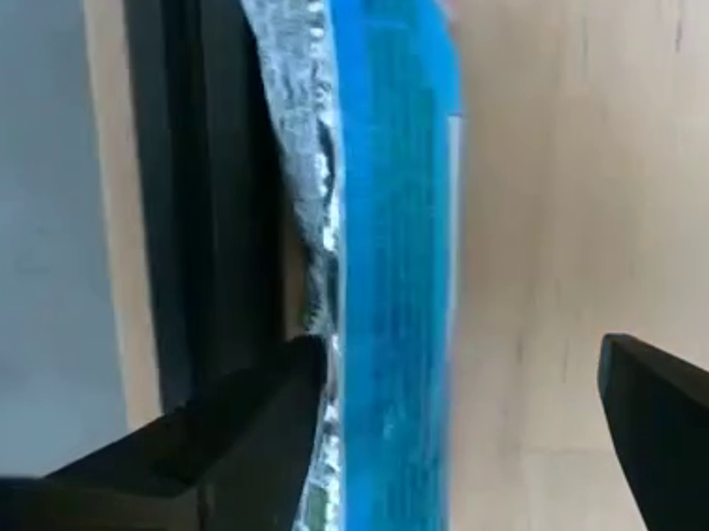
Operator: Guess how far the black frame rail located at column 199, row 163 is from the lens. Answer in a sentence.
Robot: Looking through the camera, the black frame rail located at column 199, row 163 is about 9.0 cm away.
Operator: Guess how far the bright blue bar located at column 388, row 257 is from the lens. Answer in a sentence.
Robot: Looking through the camera, the bright blue bar located at column 388, row 257 is about 8.7 cm away.
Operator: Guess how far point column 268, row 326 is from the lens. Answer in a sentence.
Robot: Looking through the camera, point column 268, row 326 is about 9.8 cm away.
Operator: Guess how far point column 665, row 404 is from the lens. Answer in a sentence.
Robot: Looking through the camera, point column 665, row 404 is about 8.0 cm away.
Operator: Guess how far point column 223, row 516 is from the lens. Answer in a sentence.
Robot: Looking through the camera, point column 223, row 516 is about 6.6 cm away.
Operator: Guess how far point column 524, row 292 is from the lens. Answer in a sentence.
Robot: Looking through the camera, point column 524, row 292 is about 11.4 cm away.
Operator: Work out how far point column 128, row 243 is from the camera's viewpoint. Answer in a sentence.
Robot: In camera coordinates, point column 128, row 243 has a depth of 10.3 cm.
